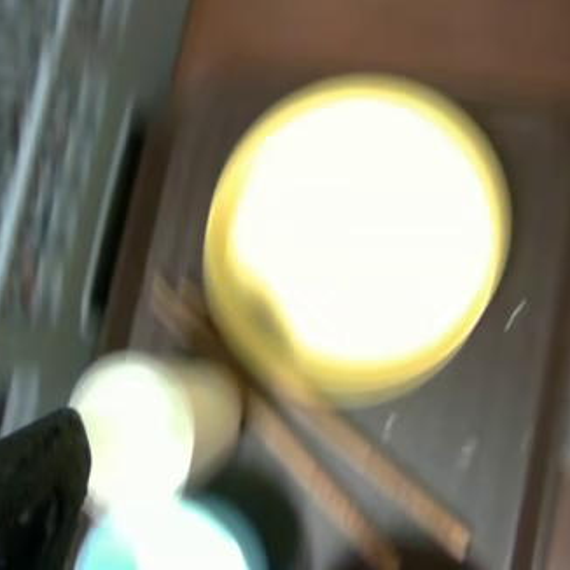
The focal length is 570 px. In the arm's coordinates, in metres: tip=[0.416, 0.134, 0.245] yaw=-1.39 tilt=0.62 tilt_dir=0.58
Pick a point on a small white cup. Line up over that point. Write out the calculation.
Small white cup: pixel (158, 404)
Going straight down, the gripper lands at: (459, 369)
Error right in the picture ~ -0.150 m
Error up in the picture ~ -0.017 m
Picture right, in the arm's axes = (cos(yaw), sin(yaw)) = (cos(-1.39), sin(-1.39)) = (0.180, -0.984)
Picture up, in the arm's axes = (-sin(yaw), cos(yaw)) = (0.984, 0.180)
Move = error right * picture right + error up * picture up = -0.150 * (0.180, -0.984) + (-0.017) * (0.984, 0.180) = (-0.044, 0.145) m
New position = tip + move = (0.416, 0.134) + (-0.044, 0.145) = (0.372, 0.279) m
Length of the move = sqrt((-0.044)**2 + 0.145**2) = 0.152 m
Lined up to begin with (within 0.02 m)? 0.152 >= 0.02, so no
